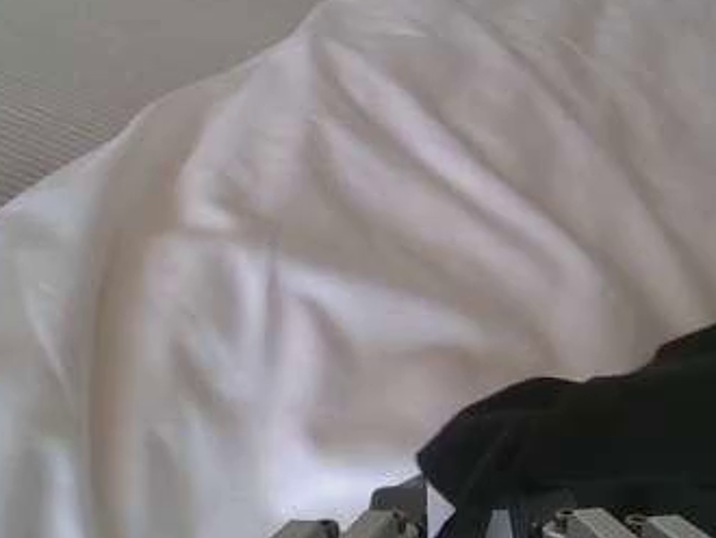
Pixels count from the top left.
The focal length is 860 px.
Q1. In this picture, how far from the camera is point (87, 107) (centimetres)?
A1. 76 centimetres

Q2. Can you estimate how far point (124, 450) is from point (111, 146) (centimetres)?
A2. 20 centimetres

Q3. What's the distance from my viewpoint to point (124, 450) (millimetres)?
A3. 253 millimetres

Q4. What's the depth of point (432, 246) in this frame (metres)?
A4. 0.38 metres

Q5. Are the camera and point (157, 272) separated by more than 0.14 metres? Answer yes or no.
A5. yes

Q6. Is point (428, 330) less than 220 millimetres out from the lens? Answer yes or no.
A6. no

